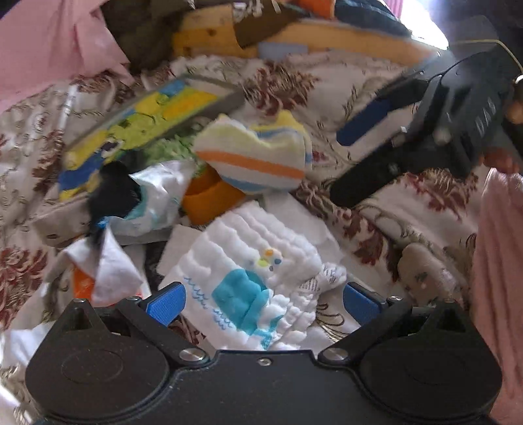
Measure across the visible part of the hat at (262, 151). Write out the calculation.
Physical size ≈ 11.2 cm
Edge pixels: (199, 158), (311, 147)
Size in the image = √((311 - 199)² + (158 - 147)²) = 113 px
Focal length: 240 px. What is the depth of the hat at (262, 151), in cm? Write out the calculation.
Distance = focal length · physical size / size in the image = 240 · 11.2 / 113 = 23.8 cm
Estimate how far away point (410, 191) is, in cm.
27.4
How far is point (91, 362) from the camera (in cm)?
4.6
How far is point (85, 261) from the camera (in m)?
0.168
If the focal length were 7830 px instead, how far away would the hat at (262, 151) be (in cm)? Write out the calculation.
Distance = focal length · physical size / size in the image = 7830 · 11.2 / 113 = 776.1 cm
